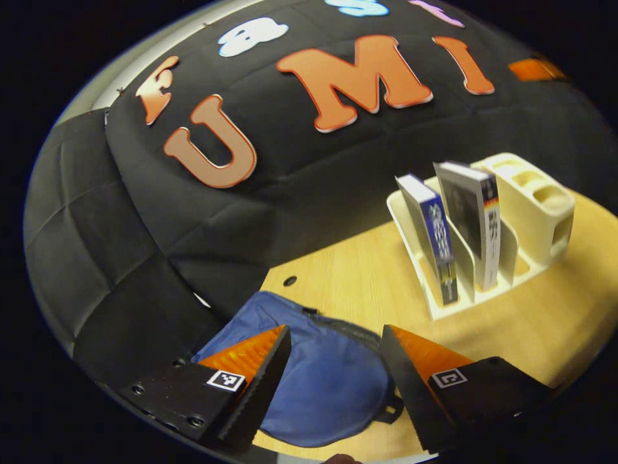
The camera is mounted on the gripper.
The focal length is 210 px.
Input: Depth of point column 197, row 205 from the viewer? Give it in cm.
Output: 69 cm.
Input: Is point column 344, row 103 or is the blue-spined book at column 434, row 234 the farther one from the camera?
Output: Point column 344, row 103.
Input: How far does the bag at column 317, row 379 lie from the point of view of this shot? Give it in cm.
Output: 27 cm.
Input: what is distance of point column 235, row 267 to the camera
Give it in cm.
Output: 84 cm.
Input: Which has the larger distance to the camera, point column 321, row 345 or the counter at column 357, row 289?
Output: The counter at column 357, row 289.
Input: What's the z-distance of point column 326, row 150 from the camera? Give it in cm.
Output: 56 cm.
Input: What's the camera's distance to point column 382, row 265? Give it in cm.
Output: 54 cm.
